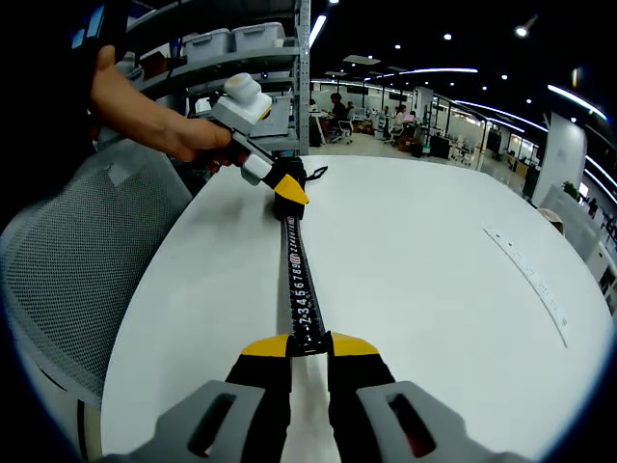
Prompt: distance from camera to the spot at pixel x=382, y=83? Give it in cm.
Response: approximately 473.7 cm

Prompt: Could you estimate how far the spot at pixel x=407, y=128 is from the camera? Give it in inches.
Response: approximately 162.1 in

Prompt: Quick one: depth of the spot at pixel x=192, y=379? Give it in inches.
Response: approximately 4.6 in

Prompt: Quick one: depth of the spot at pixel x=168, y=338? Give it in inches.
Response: approximately 5.7 in

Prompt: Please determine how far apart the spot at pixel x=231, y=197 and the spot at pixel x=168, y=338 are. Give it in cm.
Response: approximately 29.5 cm

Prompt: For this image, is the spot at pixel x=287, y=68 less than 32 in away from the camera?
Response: no

